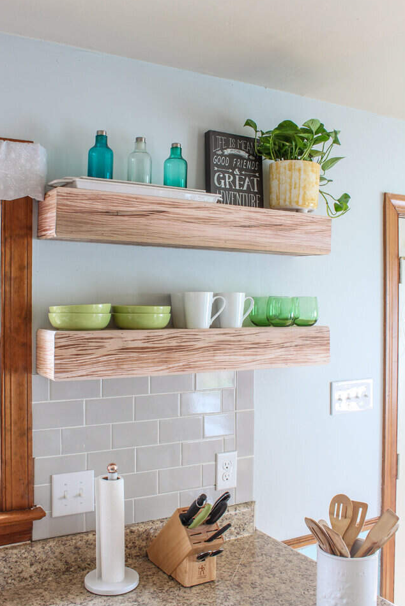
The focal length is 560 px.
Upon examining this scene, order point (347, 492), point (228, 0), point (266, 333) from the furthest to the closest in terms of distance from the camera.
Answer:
point (347, 492), point (266, 333), point (228, 0)

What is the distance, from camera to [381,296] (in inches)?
84.6

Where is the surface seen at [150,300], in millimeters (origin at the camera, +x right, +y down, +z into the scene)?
(-155, -9, 1668)

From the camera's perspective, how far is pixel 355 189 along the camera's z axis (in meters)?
2.08

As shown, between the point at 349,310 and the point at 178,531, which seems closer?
the point at 178,531

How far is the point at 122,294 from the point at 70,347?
12.6 inches

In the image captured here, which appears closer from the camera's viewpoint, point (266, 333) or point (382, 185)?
point (266, 333)

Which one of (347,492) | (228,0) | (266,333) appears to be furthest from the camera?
(347,492)

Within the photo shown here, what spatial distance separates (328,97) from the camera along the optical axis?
6.44 ft

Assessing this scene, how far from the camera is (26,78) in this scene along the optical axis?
1503mm

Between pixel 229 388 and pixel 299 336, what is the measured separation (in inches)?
11.3

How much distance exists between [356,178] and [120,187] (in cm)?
103

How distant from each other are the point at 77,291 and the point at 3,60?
0.64m

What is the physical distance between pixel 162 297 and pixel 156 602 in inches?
32.0

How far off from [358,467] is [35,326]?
131cm

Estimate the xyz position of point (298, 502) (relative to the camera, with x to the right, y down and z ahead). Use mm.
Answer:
(331, 693, 1937)

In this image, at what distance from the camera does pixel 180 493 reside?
66.7 inches

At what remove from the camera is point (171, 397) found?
1.68 m

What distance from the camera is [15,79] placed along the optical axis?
1.49 meters

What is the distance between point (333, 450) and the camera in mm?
2030

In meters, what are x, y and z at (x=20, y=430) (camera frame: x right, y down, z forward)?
(-0.48, 0.34, 1.48)

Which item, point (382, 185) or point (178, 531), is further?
point (382, 185)

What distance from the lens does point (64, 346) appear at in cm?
134
